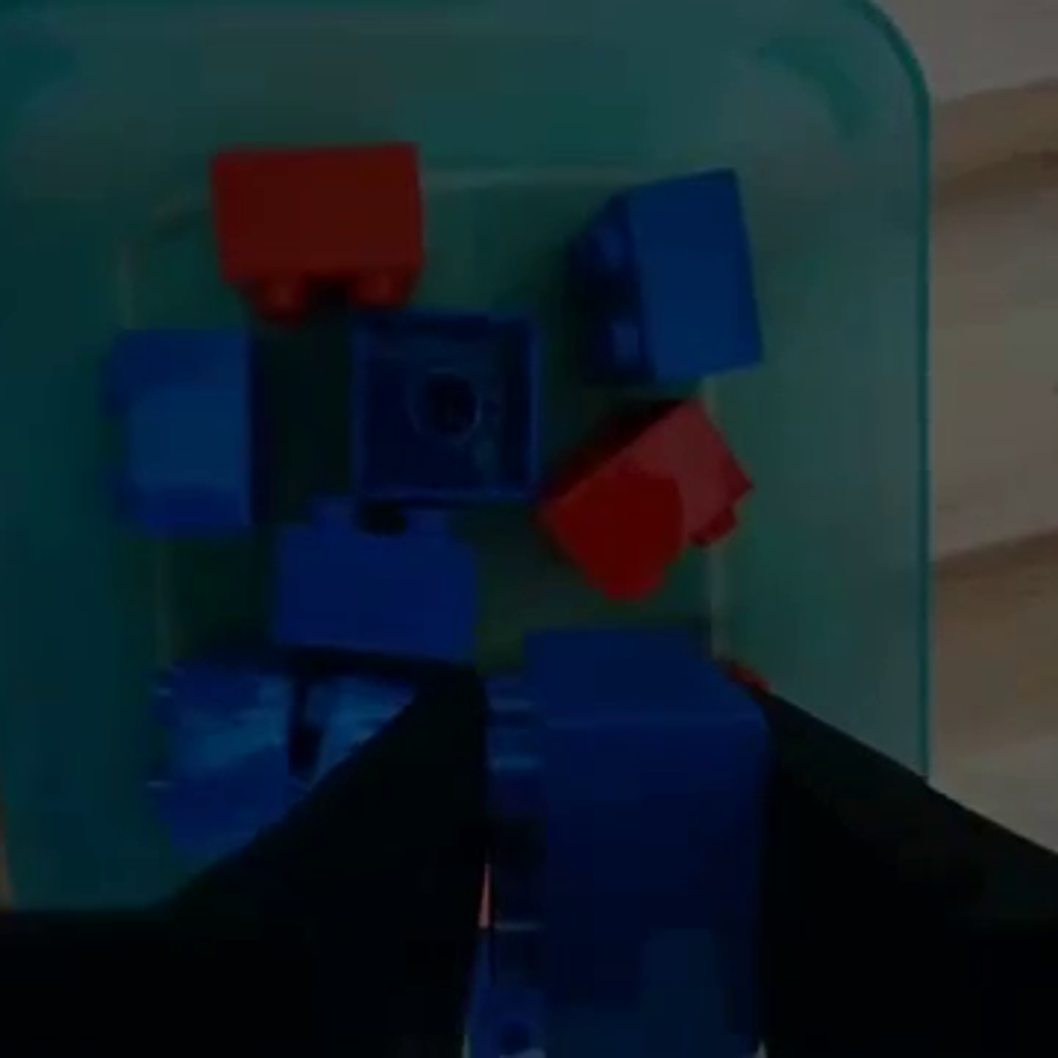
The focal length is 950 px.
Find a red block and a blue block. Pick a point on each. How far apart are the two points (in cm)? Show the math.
Red block: pixel (312, 207), depth ≈ 14.7 cm
Blue block: pixel (659, 254), depth ≈ 15.4 cm
Offset in the image plane ≈ 5.5 cm
Depth offset = 15.4 - 14.7 = 0.7 cm
Total distance = sqrt(offset in the image plane^2 + depth offset^2) = sqrt(5.5^2 + 0.7^2) = 5.5 cm
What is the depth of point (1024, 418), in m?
0.20
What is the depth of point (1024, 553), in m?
0.21
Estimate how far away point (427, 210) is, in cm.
17.9
